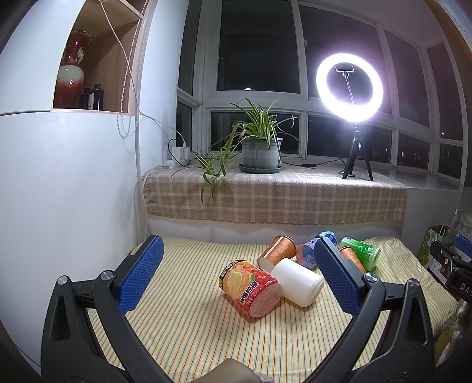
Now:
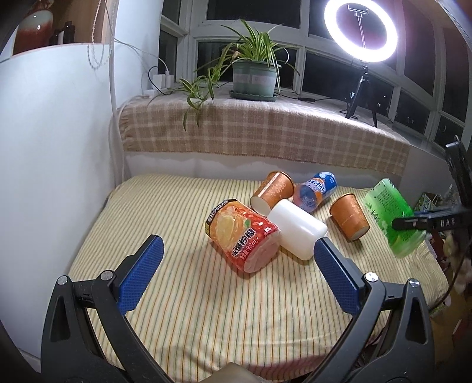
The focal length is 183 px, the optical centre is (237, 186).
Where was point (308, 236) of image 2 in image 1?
[306, 287]
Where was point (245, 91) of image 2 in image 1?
[253, 166]
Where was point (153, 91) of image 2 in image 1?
[172, 162]
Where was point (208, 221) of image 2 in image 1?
[221, 277]
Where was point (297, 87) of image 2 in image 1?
[302, 151]
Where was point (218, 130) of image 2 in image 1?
[230, 202]
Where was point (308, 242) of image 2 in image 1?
[305, 291]
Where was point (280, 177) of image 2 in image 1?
[284, 240]
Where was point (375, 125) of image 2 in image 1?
[371, 179]
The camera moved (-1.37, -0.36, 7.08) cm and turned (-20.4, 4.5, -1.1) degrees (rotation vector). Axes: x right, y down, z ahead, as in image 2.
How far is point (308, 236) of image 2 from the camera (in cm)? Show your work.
In image 1: (306, 287)
Lens distortion: too large to triangulate
Depth ≈ 25.2 cm
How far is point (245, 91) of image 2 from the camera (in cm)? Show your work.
In image 1: (253, 166)
Lens distortion: too large to triangulate
Depth ≈ 45.9 cm
